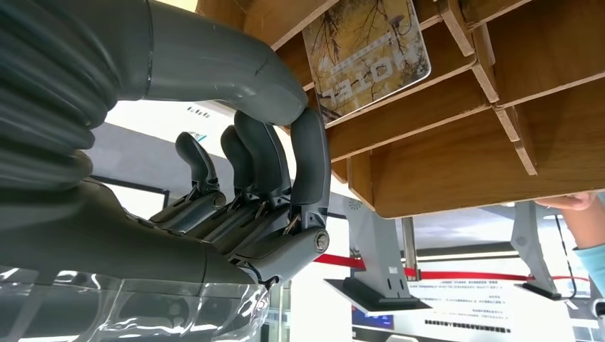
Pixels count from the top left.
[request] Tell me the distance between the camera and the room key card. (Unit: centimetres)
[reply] 12.6 centimeters
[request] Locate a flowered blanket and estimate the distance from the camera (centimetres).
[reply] flowered blanket not found
